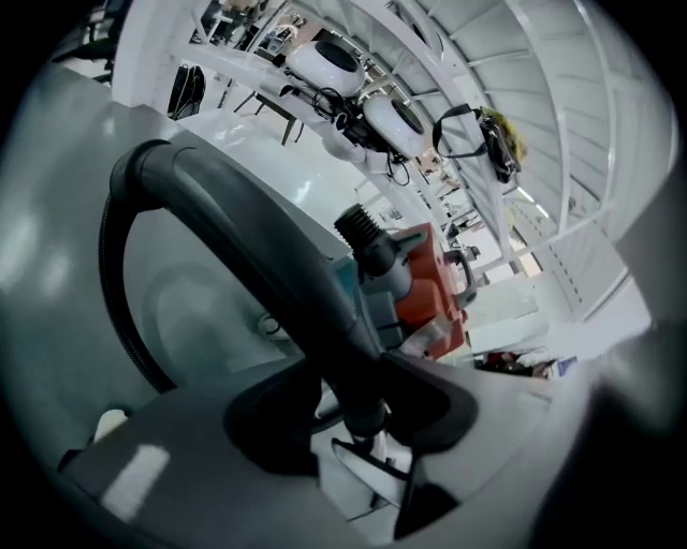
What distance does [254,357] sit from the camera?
36.6 centimetres

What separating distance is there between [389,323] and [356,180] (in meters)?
2.42

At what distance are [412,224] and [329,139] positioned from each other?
1.670ft

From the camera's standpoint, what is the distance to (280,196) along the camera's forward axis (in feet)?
2.05

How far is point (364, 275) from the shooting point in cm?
24.6

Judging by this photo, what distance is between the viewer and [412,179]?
1162 mm

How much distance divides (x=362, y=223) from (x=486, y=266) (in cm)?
117.4

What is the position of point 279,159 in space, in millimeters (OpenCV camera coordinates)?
(-449, -771, 893)

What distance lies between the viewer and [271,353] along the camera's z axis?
40.1 cm

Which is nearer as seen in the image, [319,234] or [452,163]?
[319,234]

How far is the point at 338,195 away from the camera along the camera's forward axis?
127.9 centimetres

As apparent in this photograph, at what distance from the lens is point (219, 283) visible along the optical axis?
0.36 meters

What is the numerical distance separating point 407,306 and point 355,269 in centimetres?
9.8

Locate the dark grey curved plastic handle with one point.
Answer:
(248,230)

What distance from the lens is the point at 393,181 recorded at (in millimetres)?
612

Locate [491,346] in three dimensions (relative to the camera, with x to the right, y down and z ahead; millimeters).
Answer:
(2932, 1472, 2496)

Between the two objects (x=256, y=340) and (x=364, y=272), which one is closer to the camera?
(x=364, y=272)
